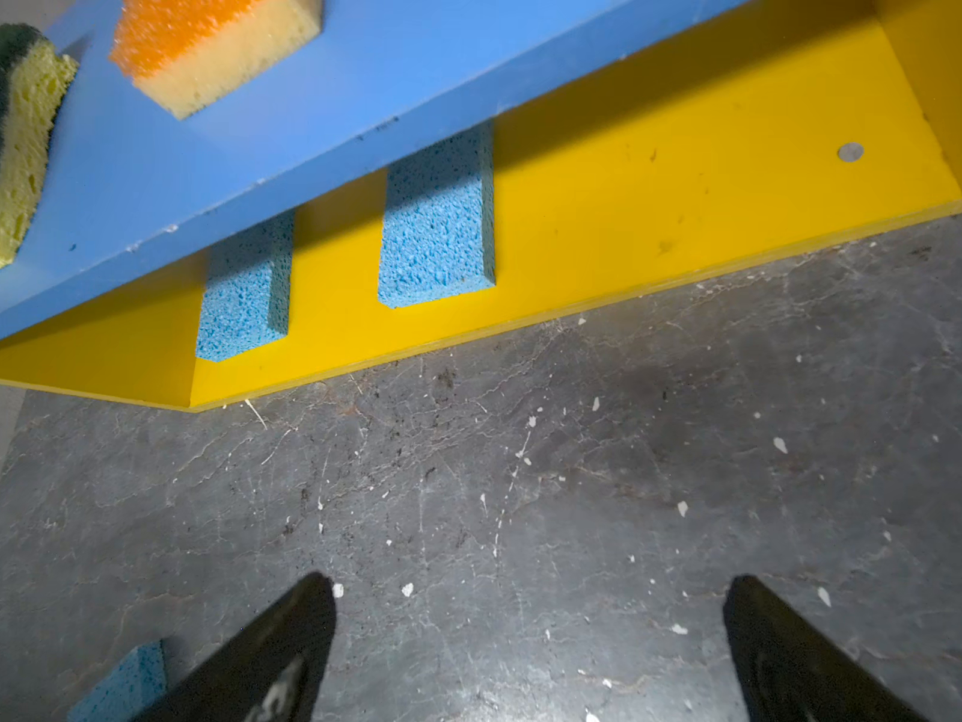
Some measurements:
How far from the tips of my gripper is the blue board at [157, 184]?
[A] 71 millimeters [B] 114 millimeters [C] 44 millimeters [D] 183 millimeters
[D]
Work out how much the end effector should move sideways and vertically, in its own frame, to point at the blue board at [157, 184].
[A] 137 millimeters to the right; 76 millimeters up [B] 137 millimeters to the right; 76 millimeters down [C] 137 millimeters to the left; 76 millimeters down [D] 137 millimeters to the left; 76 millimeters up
[D]
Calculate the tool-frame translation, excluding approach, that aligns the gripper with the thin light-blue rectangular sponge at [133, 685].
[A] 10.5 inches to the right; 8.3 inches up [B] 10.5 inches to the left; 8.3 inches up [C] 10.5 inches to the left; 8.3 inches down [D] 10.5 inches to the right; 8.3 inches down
[C]
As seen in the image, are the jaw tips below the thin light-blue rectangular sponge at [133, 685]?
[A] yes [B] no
[B]
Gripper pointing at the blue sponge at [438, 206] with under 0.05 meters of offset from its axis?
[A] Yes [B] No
[B]
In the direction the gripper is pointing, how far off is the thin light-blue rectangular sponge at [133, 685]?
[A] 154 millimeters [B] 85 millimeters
[B]
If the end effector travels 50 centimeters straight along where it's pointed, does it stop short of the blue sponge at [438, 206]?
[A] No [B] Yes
[A]
